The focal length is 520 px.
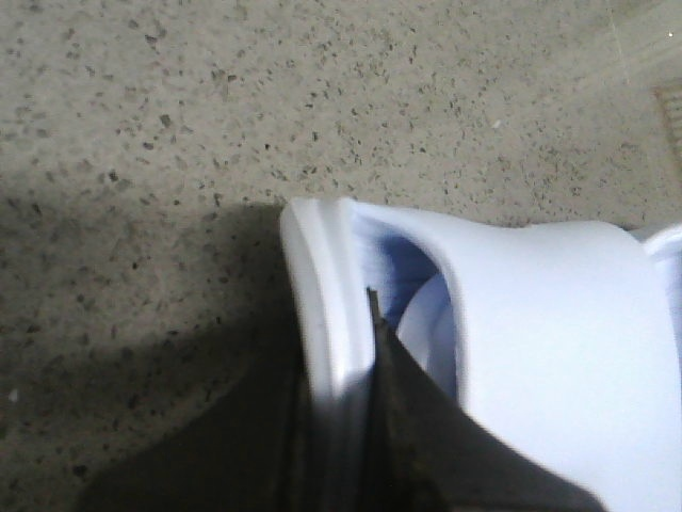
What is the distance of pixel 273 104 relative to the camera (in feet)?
0.515

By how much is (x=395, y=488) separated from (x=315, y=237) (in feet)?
0.189

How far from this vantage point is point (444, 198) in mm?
195

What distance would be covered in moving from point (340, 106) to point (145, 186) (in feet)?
0.241

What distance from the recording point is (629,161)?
0.306 m

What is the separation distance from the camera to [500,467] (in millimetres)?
65

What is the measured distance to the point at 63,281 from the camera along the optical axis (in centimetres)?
11.1

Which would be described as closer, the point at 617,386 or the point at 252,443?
the point at 252,443

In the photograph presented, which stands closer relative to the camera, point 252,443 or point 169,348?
point 252,443

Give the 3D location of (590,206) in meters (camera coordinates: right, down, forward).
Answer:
(0.125, -0.013, 0.263)

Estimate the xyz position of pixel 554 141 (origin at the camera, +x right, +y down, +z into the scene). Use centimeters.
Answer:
(10.4, -4.5, 25.8)

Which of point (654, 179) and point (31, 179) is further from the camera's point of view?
point (654, 179)

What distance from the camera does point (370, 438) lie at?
0.313 ft

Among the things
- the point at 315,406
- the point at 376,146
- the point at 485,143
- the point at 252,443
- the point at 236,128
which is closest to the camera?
the point at 252,443

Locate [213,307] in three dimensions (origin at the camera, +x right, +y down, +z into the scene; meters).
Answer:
(-0.032, 0.019, 0.130)

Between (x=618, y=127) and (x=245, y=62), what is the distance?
0.806ft

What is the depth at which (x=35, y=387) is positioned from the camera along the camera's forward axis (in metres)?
0.103

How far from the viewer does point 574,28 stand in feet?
1.011

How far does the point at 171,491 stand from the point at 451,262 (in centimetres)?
9.3

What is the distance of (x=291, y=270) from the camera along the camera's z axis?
0.368ft

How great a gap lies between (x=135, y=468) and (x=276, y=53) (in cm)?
13.2

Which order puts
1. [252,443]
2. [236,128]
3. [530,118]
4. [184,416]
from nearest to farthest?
[252,443], [184,416], [236,128], [530,118]

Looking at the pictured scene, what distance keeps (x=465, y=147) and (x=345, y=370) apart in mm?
136
